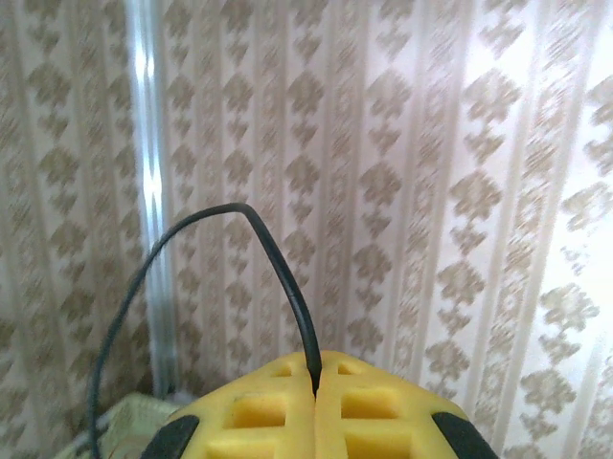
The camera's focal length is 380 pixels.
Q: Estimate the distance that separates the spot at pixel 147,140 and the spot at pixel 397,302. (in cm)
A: 59.9
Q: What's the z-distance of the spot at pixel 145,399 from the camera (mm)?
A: 774
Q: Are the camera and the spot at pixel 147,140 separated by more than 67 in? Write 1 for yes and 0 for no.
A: 0
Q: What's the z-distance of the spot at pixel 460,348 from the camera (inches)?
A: 23.2
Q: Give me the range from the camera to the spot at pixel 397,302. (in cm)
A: 62.2
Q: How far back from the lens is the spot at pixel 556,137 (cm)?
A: 46.9
